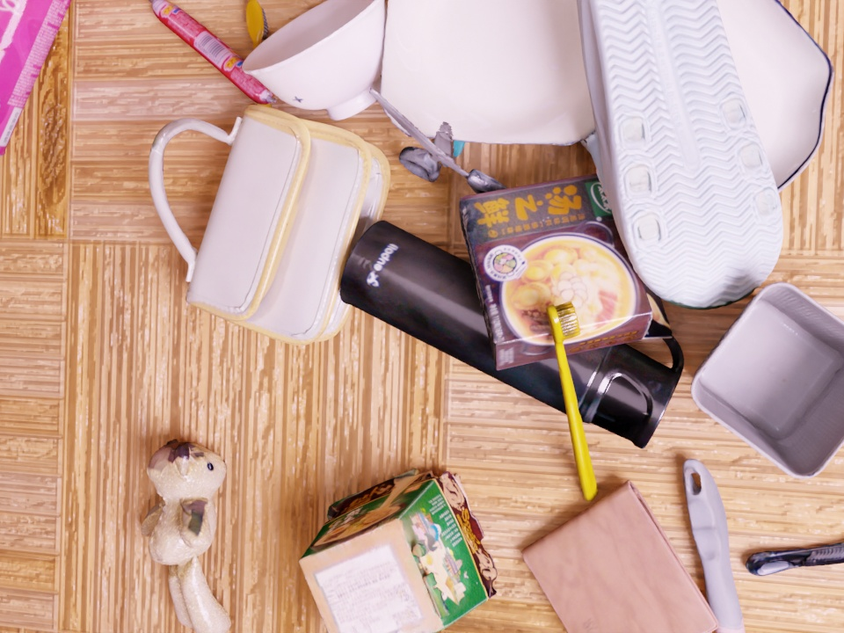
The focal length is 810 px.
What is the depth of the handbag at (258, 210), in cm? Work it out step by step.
Opposite edges: (148, 180), (390, 180)
True size across the line of sight ≈ 18.1 cm
Apparent size = 390 - 148 = 242 px
Distance from the camera = focal length × true size / apparent size = 810 × 18.1 / 242 = 60.6 cm
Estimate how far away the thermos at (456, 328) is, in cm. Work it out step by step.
Opposite edges: (351, 248), (672, 395)
True size across the line of sight ≈ 25.5 cm
Apparent size = √((672 - 351)² + (395 - 248)²) = 353 px
Distance from the camera = focal length × true size / apparent size = 810 × 25.5 / 353 = 58.5 cm
